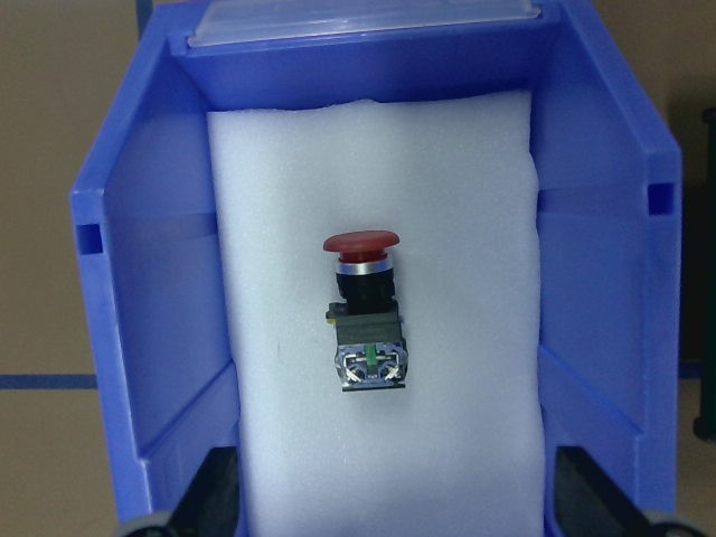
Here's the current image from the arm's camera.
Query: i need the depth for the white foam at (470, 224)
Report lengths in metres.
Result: Roughly 0.274 metres.
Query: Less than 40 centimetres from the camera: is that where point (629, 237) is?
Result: yes
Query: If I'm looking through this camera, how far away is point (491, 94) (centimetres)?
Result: About 26.5 centimetres from the camera.
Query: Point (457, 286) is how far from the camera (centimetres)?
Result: 27.9 centimetres.
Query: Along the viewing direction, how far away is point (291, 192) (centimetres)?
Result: The depth is 27.5 centimetres.
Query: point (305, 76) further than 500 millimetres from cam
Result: no
